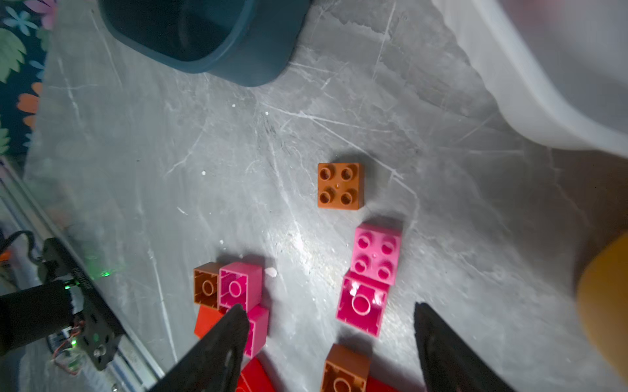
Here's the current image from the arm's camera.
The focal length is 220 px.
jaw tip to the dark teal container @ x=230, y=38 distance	15.0 cm
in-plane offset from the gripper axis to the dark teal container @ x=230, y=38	left by 5.9 cm, then up by 10.5 cm
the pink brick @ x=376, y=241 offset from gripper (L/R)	right by 3.2 cm
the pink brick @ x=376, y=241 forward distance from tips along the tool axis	6.0 cm
